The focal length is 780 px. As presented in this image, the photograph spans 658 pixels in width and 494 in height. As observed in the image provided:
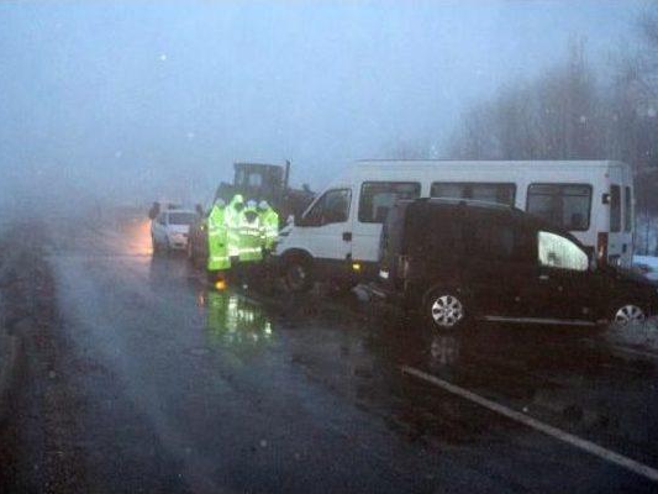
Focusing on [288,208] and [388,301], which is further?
[288,208]

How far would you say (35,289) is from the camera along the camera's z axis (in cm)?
1469

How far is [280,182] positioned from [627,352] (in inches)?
636

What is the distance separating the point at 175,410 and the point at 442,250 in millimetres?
5641

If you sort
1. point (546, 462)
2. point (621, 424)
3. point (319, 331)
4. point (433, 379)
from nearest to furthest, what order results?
1. point (546, 462)
2. point (621, 424)
3. point (433, 379)
4. point (319, 331)

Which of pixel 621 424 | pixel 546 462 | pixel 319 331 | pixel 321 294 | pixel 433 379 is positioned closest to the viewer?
pixel 546 462

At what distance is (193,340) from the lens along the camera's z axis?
388 inches

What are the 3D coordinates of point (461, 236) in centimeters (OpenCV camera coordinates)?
(193, -15, 1128)

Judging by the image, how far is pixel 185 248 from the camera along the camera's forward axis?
25241 mm

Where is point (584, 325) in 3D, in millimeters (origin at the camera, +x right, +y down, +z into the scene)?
(3986, 1223, 12013)

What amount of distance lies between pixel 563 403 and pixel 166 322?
20.0 feet

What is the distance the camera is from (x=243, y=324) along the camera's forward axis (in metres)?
11.3

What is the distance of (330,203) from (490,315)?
4.72 metres

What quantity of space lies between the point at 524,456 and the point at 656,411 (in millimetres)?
1994

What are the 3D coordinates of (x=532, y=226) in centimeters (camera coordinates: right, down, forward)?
(295, -30, 1118)

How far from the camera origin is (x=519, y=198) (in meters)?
13.0

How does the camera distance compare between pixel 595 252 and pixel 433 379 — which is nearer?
pixel 433 379

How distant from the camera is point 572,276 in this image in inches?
434

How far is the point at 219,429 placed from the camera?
20.0 feet

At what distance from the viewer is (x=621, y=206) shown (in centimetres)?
1279

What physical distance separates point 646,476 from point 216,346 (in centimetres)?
558

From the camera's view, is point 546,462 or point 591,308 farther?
point 591,308

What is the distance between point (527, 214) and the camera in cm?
1132
